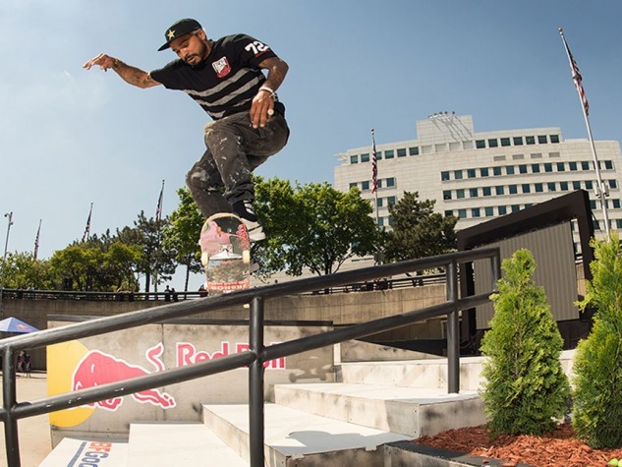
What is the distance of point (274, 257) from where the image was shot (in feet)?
149

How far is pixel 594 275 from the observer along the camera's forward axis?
2519 millimetres

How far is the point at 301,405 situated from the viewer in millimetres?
4461

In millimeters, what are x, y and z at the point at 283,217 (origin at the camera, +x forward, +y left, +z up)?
(44185, 2415, 1380)

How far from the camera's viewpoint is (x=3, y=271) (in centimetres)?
5874

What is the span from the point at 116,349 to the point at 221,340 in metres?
1.17

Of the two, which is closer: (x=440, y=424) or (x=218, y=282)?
(x=440, y=424)

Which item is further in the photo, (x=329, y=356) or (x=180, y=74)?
(x=329, y=356)

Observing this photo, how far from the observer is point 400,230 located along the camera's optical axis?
53167 mm

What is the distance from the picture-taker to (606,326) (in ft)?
7.75

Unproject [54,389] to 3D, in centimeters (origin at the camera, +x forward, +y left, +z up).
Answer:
(568, 289, -176)

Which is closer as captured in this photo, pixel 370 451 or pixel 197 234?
pixel 370 451

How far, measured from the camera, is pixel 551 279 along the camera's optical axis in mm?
7649

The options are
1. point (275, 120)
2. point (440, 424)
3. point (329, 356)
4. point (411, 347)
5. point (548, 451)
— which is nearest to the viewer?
point (548, 451)

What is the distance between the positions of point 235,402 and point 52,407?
11.6ft

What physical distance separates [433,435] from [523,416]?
0.50 m

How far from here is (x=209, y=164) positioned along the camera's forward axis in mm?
4105

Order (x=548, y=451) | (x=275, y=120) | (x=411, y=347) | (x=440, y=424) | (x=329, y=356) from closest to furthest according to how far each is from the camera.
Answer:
1. (x=548, y=451)
2. (x=440, y=424)
3. (x=275, y=120)
4. (x=329, y=356)
5. (x=411, y=347)

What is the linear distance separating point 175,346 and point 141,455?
2.31m

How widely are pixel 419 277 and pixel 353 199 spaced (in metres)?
21.8

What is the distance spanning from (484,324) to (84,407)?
6936 mm

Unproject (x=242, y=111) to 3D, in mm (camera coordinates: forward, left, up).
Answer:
(3835, 523, 927)

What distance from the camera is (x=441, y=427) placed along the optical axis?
285 cm
